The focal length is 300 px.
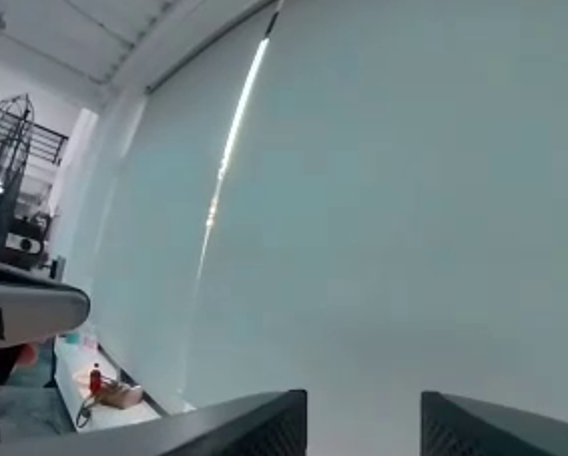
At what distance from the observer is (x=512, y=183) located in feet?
1.523

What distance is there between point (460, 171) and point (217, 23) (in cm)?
191.5

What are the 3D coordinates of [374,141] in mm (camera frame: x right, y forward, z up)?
(222, 732, 223)

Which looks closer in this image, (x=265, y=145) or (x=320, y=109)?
(x=320, y=109)

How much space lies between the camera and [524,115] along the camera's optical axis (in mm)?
474

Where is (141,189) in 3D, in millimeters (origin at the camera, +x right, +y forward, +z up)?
(-897, 1910, 238)

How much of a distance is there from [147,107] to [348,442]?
2806mm

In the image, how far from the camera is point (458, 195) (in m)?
0.538

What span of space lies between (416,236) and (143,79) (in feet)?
9.325

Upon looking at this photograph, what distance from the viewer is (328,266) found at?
72.5 cm

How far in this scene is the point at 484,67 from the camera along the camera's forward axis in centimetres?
56.6

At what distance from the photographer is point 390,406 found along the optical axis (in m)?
0.518

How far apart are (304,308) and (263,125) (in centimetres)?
69.4

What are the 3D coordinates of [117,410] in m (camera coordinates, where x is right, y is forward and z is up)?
(-0.807, 1.249, -0.809)

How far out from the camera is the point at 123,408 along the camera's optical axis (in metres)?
1.282

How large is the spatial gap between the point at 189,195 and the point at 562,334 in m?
1.388

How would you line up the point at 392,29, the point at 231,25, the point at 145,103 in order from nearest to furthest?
the point at 392,29
the point at 231,25
the point at 145,103

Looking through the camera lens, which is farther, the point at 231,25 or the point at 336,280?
the point at 231,25

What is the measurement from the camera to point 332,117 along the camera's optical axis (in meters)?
0.869

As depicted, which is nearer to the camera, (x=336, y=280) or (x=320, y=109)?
(x=336, y=280)

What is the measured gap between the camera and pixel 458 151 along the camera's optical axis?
1.846 ft

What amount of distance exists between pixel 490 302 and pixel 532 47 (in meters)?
0.602

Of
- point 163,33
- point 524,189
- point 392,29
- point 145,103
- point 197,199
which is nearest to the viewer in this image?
point 524,189
